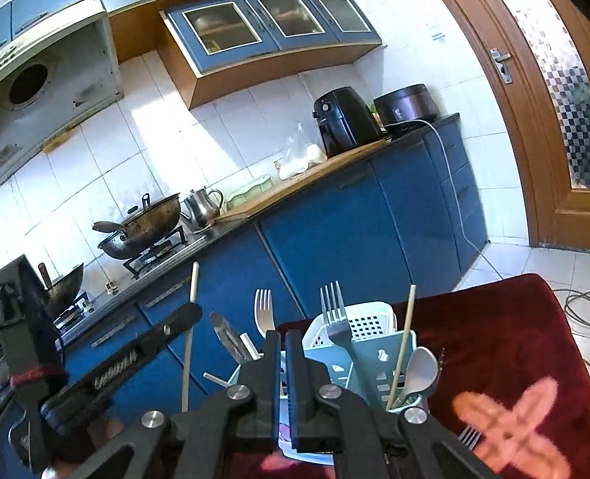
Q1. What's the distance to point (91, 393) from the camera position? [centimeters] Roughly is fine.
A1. Roughly 10 cm from the viewpoint.

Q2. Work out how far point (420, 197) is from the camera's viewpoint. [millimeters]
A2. Around 1051 mm.

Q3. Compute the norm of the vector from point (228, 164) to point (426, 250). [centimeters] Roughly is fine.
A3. Close to 94 cm.

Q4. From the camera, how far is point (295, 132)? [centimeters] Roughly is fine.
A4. It's 115 cm away.

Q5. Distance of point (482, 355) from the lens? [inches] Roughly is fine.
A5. Looks like 11 in.

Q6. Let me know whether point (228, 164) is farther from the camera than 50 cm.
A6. Yes.

